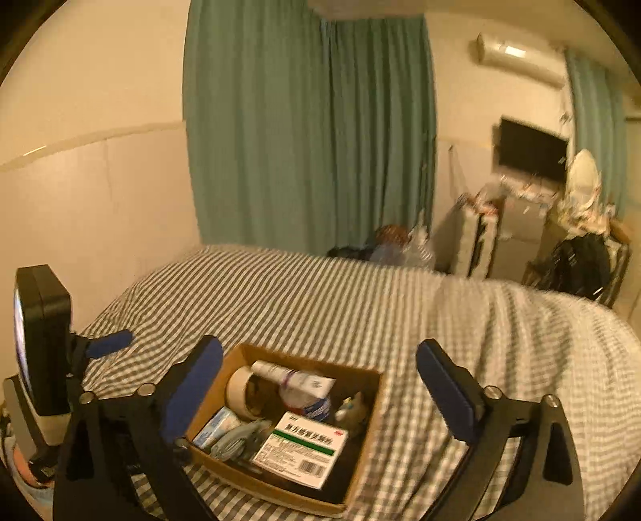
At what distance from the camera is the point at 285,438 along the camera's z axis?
0.722ft

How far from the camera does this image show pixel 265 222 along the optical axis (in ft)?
4.524

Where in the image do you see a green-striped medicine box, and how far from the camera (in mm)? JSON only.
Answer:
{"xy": [303, 449], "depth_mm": 207}

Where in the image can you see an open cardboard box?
[371, 420]

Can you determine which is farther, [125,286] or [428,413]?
[125,286]

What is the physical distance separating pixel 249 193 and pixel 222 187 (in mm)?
193

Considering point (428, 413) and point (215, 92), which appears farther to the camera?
point (215, 92)

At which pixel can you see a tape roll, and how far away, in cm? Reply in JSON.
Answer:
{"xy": [240, 386], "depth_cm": 30.3}

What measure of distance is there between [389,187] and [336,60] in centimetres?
136.4

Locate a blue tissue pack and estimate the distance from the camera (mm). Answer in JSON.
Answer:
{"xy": [219, 430], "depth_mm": 256}

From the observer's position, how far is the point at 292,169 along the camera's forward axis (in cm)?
151.7

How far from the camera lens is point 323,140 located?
1.944m

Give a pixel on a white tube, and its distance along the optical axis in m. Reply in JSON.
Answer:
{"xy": [293, 378], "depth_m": 0.303}

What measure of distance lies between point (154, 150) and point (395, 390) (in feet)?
3.071

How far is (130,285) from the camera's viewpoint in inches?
24.28

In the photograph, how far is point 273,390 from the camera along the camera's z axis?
362 mm

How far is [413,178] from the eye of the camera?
2017 mm

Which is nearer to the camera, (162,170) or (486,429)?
(486,429)

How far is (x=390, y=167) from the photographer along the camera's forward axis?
2061 mm

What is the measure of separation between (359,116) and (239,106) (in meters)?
1.353

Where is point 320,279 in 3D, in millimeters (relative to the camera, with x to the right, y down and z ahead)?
(-1, 29, 648)

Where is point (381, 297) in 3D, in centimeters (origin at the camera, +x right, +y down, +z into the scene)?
(14.1, 6.7, 55.9)
